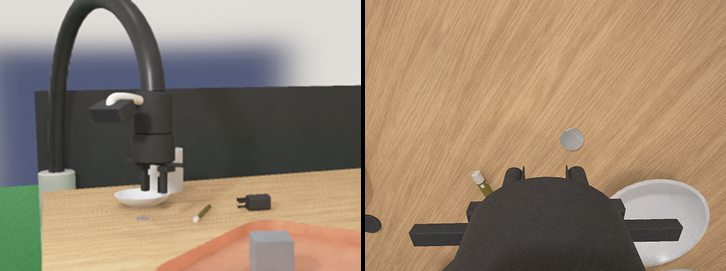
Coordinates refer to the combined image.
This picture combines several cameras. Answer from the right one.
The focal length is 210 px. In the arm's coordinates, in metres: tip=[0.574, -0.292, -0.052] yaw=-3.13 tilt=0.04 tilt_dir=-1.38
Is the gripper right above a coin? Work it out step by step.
Coin: pixel (571, 139)
Going straight down, the gripper lands at: (545, 144)
Error right in the picture ≈ 0.022 m
Error up in the picture ≈ 0.006 m
Picture right, in the arm's axes = (cos(yaw), sin(yaw)) = (cos(-3.13), sin(-3.13)) = (-1.000, -0.012)
Picture up, in the arm's axes = (-sin(yaw), cos(yaw)) = (0.012, -1.000)
Move = error right · picture right + error up · picture up = 0.022 · (-1.000, -0.012) + 0.006 · (0.012, -1.000) = (-0.022, -0.006) m
Target = tip + move = (0.574, -0.292) + (-0.022, -0.006) = (0.552, -0.298) m
Length of the move = √((-0.022)² + (-0.006)²) = 0.023 m
Lined up (within 0.02 m)? 0.023 ≥ 0.02, so no
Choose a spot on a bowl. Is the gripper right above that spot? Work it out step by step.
Bowl: pixel (665, 207)
Going straight down, the gripper lands at: (545, 144)
Error right in the picture ≈ 0.117 m
Error up in the picture ≈ -0.068 m
Picture right, in the arm's axes = (cos(yaw), sin(yaw)) = (cos(-3.13), sin(-3.13)) = (-1.000, -0.012)
Picture up, in the arm's axes = (-sin(yaw), cos(yaw)) = (0.012, -1.000)
Move = error right · picture right + error up · picture up = 0.117 · (-1.000, -0.012) + (-0.068) · (0.012, -1.000) = (-0.118, 0.067) m
Target = tip + move = (0.574, -0.292) + (-0.118, 0.067) = (0.456, -0.225) m
Length of the move = √((-0.118)² + 0.067²) = 0.136 m
Lined up (within 0.02 m)? 0.136 ≥ 0.02, so no
